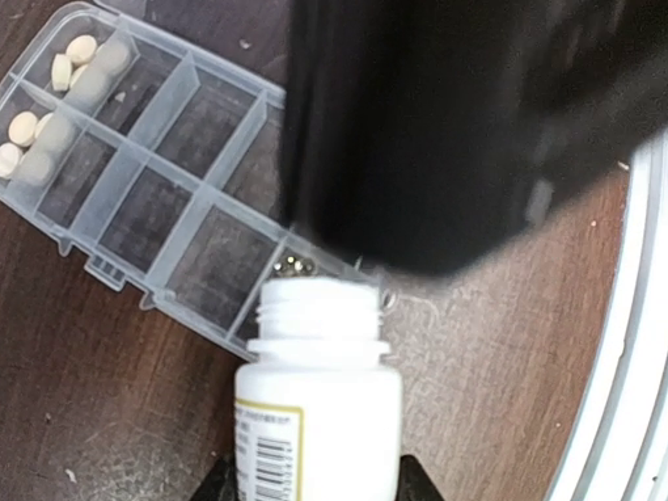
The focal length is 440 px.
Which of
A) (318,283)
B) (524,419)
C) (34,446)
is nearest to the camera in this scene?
(318,283)

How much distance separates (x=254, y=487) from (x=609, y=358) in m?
0.137

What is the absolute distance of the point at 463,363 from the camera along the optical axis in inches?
5.16

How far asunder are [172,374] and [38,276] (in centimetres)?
5.2

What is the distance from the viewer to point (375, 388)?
0.241ft

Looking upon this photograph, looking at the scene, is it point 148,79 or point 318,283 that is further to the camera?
point 148,79

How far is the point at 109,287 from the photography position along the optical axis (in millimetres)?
117

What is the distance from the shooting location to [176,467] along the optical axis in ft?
0.371

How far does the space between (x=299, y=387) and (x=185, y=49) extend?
0.107 metres

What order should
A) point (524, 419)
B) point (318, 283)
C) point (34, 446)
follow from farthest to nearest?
point (524, 419) > point (34, 446) > point (318, 283)

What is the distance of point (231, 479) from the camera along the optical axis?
8.1cm

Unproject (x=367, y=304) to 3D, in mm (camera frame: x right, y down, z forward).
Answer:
(6, 10, 80)

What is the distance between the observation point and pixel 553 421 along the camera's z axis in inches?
5.25

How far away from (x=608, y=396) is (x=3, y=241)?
21.7cm

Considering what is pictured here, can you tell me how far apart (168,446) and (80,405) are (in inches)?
1.16

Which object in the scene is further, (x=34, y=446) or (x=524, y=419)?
(x=524, y=419)

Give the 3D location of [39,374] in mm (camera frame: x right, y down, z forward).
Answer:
(-89, 38, 110)

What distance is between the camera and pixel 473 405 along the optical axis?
0.130m

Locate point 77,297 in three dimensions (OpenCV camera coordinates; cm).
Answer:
(-7.6, 1.4, 11.5)

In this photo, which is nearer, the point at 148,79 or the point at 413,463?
the point at 413,463

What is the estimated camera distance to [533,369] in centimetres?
13.5

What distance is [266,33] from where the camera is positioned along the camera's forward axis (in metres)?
0.134

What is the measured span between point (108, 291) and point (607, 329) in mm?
170
